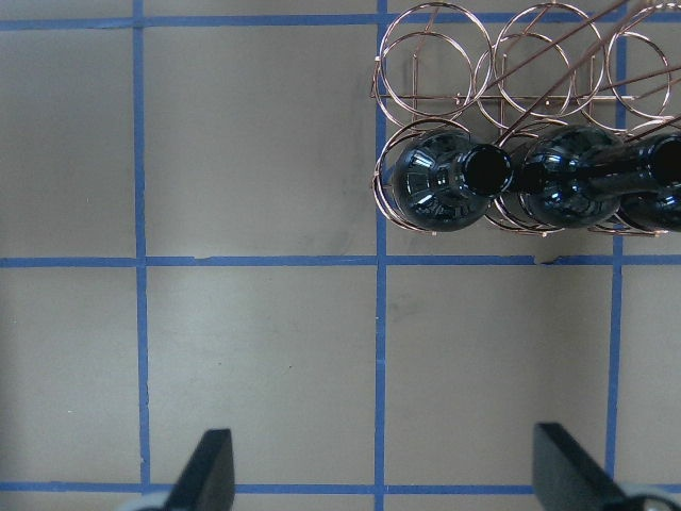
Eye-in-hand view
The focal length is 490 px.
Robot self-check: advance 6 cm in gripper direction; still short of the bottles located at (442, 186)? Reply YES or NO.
YES
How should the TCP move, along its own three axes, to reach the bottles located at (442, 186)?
It's 1.9 in right, 3.4 in up and 5.8 in forward.
